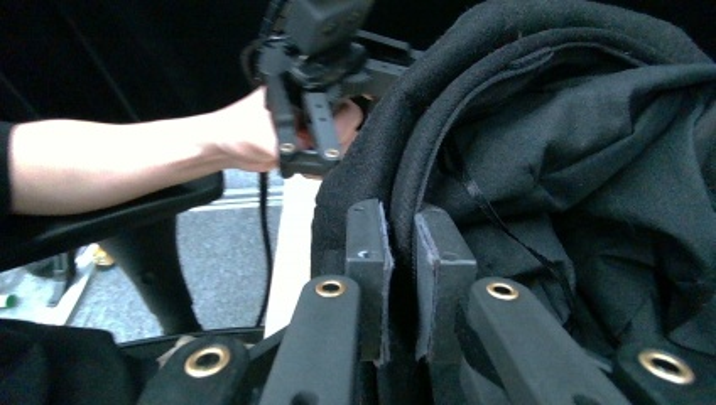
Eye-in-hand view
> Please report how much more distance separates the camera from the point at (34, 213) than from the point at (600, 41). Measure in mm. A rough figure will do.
about 240 mm
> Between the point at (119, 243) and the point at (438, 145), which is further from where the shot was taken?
the point at (119, 243)
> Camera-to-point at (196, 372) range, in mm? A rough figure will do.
about 53 mm
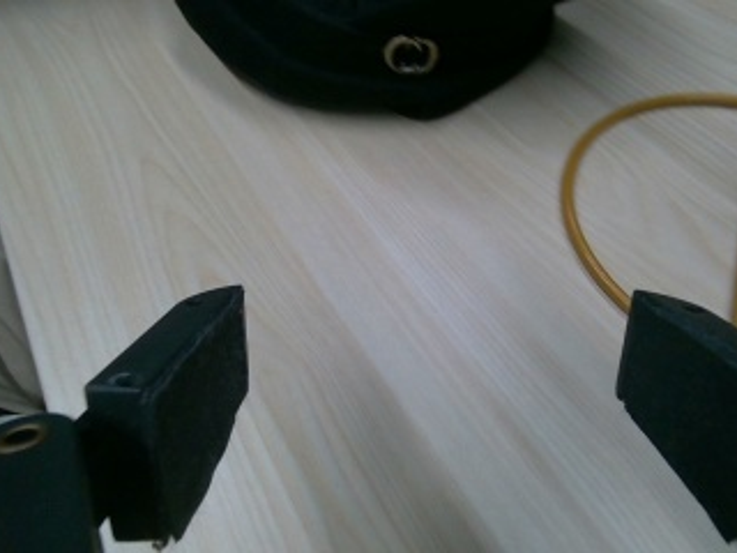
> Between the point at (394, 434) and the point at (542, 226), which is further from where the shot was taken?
the point at (542, 226)
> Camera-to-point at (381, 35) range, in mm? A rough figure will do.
about 226 mm
